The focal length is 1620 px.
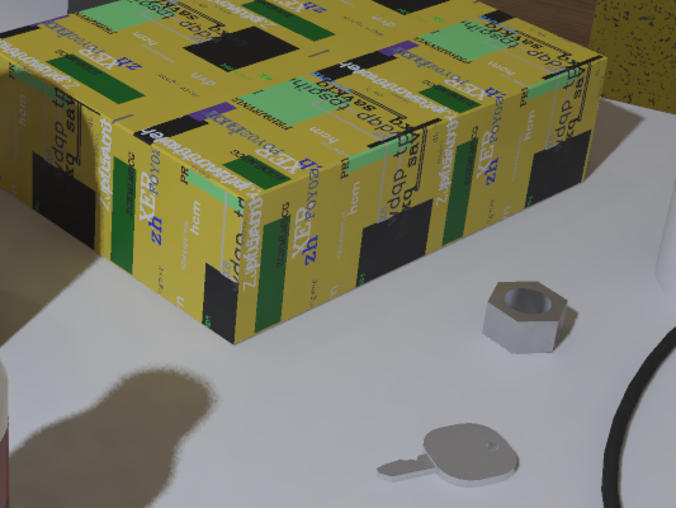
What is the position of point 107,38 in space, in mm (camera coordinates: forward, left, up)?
(622, 89, 83)

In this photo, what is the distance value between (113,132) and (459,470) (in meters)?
0.171

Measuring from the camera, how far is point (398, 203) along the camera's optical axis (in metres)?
0.590

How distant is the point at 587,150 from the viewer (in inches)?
26.54

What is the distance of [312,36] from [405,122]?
0.078 meters

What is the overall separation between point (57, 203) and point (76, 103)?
47 millimetres

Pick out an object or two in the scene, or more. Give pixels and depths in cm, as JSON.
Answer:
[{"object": "key", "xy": [458, 457], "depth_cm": 51.0}, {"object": "box", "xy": [286, 128], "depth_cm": 57.1}]

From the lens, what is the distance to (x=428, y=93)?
607 mm

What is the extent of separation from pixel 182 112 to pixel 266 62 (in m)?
0.056

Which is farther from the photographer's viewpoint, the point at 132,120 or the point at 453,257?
the point at 453,257

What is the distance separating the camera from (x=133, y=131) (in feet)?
1.831

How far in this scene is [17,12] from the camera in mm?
779

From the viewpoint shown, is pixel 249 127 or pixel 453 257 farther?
pixel 453 257

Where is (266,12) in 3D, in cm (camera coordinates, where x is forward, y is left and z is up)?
(65.9, 2.9, 9.9)

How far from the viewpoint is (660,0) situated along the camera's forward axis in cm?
201.3

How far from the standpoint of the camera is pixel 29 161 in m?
0.610

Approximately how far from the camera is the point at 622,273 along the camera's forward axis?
0.622 metres
